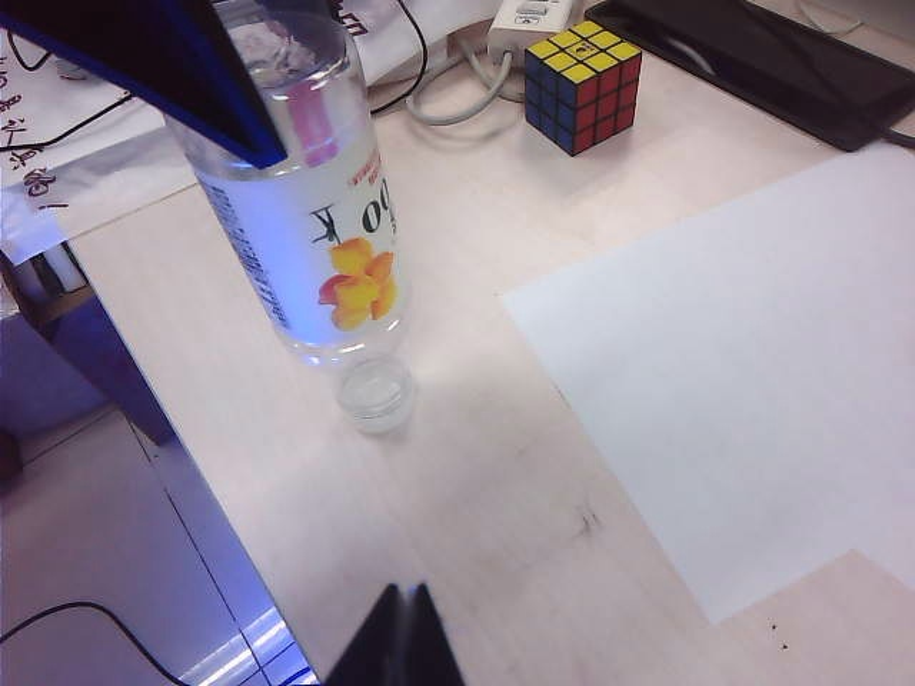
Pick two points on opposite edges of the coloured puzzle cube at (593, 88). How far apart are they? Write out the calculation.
Actual size ≈ 7.8 cm
Opposite edges: (525, 88), (636, 88)
Size in pixels = 636 - 525 = 111 px
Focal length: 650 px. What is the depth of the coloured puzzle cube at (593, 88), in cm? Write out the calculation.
Distance = focal length * actual size / size in pixels = 650 * 7.8 / 111 = 45.7 cm
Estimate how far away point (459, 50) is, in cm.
54.4
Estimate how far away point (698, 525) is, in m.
0.31
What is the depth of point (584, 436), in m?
0.34
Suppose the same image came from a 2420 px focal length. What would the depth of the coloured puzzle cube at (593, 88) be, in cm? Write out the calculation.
Distance = focal length * actual size / size in pixels = 2420 * 7.8 / 111 = 170.1 cm
